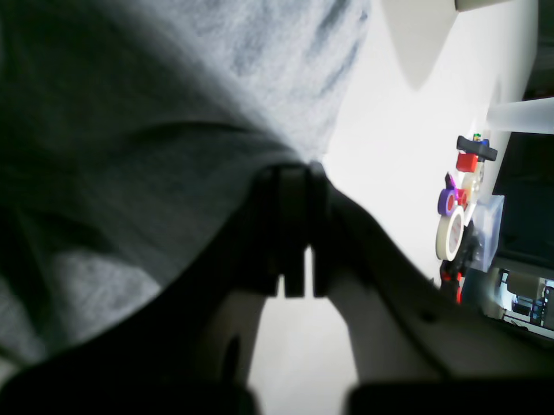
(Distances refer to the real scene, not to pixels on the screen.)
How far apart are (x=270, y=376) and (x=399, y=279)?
27.6 centimetres

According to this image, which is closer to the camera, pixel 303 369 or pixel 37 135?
pixel 37 135

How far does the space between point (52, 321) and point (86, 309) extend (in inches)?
0.53

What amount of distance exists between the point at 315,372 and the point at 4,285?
0.998 ft

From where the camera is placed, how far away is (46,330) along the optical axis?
5.90 inches

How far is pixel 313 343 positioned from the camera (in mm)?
338

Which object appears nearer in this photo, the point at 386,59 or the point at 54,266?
the point at 54,266

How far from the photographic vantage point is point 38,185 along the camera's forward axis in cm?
14.0

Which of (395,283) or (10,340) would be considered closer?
(395,283)

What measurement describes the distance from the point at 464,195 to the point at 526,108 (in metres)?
0.301

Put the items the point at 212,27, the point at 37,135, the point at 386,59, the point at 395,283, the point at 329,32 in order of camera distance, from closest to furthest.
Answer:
the point at 395,283 < the point at 37,135 < the point at 212,27 < the point at 329,32 < the point at 386,59

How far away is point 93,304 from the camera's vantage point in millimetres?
159

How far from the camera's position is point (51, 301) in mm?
149

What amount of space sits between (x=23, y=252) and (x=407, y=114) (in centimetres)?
43.4

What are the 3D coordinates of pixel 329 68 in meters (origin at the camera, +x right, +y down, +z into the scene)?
(0.049, -0.128, 0.289)

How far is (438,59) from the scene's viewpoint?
0.487 metres

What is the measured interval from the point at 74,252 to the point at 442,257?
0.633m

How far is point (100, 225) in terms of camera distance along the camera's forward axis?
0.504 feet

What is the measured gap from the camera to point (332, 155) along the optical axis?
313mm

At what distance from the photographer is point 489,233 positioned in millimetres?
725

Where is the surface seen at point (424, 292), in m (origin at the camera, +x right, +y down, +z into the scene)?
(0.030, 0.017, 0.062)

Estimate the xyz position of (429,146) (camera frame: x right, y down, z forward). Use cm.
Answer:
(25.5, -10.2, 50.7)

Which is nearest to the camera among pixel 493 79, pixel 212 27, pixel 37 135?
pixel 37 135
